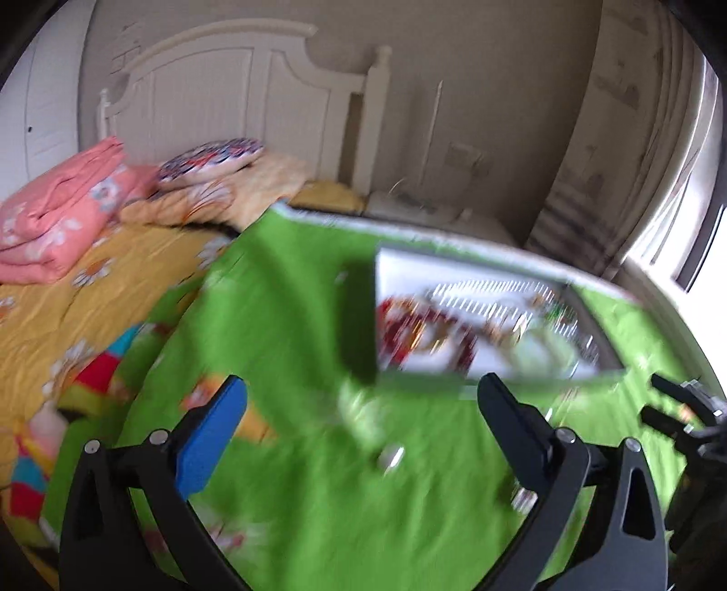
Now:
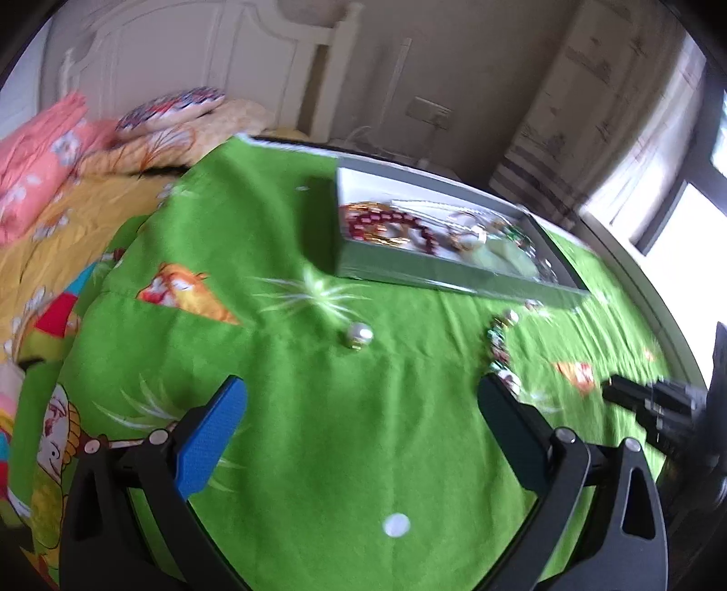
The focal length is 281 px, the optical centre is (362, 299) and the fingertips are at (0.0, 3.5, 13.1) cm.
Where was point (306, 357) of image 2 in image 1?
[339, 478]
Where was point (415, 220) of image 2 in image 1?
[454, 317]
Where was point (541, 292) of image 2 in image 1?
[579, 379]
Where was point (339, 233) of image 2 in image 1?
[376, 343]
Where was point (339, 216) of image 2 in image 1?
[376, 320]
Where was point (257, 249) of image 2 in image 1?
[295, 357]
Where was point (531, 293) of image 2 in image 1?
[568, 381]
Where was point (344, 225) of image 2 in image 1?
[381, 336]
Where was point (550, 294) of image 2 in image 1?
[588, 378]
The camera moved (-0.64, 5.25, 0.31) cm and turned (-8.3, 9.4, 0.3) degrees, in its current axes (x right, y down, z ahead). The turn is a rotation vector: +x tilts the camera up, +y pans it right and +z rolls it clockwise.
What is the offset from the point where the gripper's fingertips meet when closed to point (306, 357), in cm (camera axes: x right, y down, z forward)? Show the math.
Match in image 1: (339, 478)
Lens distortion: too large to triangulate
Depth ≈ 14.5 cm
Right of the camera ≈ -3.0 cm
Down from the camera ≈ 3.1 cm
Offset = (right, down, depth) − fingertips = (-3.0, 3.1, 14.5) − (0.0, 3.5, 13.1) = (-3.0, -0.4, 1.4) cm
Between the fingers? no
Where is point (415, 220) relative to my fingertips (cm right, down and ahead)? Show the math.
Match in image 1: (454, 317)
Lens distortion: too large to triangulate
Depth ≈ 24.5 cm
Right of the camera ≈ 4.9 cm
Down from the camera ≈ -7.2 cm
Offset = (right, down, depth) − fingertips = (4.9, -7.2, 24.5) − (0.0, 3.5, 13.1) = (4.9, -10.7, 11.4) cm
Between the fingers? no
